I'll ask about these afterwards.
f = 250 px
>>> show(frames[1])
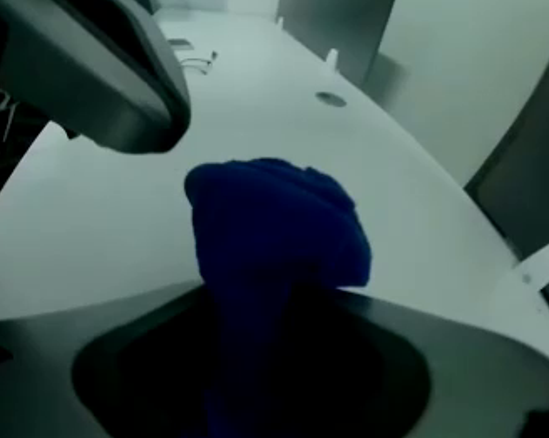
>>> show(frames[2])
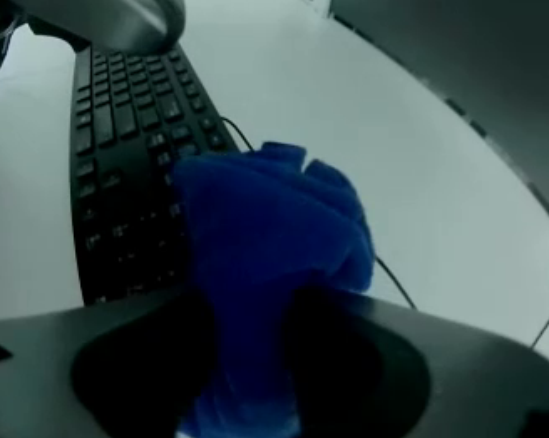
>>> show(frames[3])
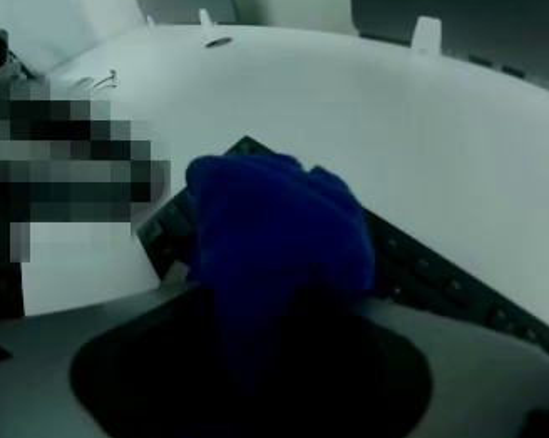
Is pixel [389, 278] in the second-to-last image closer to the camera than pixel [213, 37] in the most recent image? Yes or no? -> Yes
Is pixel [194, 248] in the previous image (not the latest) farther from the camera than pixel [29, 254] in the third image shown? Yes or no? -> No
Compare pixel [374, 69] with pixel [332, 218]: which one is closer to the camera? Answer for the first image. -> pixel [332, 218]
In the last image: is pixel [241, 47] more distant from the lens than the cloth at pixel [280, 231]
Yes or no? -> Yes
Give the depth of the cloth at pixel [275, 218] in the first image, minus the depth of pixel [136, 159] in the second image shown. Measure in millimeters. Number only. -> -68
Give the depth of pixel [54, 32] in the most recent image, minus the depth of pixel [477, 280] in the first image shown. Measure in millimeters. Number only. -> 527
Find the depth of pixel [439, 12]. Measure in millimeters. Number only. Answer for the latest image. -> 237
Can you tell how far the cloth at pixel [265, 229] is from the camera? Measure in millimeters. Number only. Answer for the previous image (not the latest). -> 93
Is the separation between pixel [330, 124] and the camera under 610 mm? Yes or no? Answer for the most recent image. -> Yes
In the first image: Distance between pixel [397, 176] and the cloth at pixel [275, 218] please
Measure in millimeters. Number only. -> 311
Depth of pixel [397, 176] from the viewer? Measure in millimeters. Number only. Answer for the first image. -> 345
